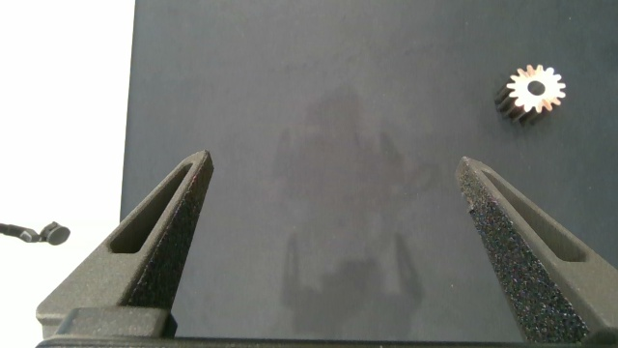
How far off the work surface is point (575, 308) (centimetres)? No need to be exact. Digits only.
25
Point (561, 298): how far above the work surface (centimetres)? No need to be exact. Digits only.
25
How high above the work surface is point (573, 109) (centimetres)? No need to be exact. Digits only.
0
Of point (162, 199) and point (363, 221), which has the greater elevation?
point (162, 199)
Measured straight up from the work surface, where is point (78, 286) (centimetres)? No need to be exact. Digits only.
27
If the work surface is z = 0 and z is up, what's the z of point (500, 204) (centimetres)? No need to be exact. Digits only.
23
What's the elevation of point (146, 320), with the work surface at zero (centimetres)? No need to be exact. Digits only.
27
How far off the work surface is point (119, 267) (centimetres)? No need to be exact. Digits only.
26
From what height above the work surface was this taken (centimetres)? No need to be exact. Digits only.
33
